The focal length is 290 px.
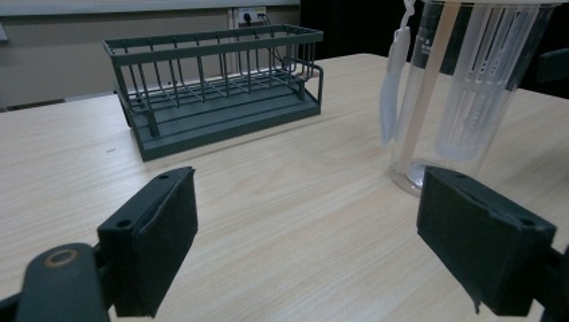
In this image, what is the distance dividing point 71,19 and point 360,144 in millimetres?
1616

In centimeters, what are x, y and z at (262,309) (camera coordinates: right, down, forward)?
(-1.3, 8.3, 16.4)

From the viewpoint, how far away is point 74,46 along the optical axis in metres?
1.398

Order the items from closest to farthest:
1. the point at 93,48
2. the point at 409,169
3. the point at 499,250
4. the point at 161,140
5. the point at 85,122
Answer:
the point at 499,250
the point at 409,169
the point at 161,140
the point at 85,122
the point at 93,48

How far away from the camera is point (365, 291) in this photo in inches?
6.82

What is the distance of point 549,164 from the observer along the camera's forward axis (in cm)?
29.9

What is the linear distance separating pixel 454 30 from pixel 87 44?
5.617 feet

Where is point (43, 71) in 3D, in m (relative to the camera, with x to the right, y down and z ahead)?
(-1.147, -0.426, 1.374)

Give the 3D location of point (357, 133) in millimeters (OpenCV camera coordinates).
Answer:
(89, -34, 356)

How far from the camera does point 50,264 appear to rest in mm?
57

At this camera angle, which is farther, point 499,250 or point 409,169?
point 409,169

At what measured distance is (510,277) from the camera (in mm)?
64

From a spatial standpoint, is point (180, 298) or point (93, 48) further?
point (93, 48)

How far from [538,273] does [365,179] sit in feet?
0.694

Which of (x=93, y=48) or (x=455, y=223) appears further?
(x=93, y=48)

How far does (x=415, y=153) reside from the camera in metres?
0.238

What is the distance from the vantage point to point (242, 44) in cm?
30.9

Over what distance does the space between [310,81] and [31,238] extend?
45.1cm

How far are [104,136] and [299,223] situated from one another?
26.8 centimetres

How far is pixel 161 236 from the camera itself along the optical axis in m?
0.075

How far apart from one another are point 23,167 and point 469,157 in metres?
0.406

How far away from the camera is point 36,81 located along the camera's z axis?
54.17 inches

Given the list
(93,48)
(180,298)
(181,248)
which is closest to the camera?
(181,248)
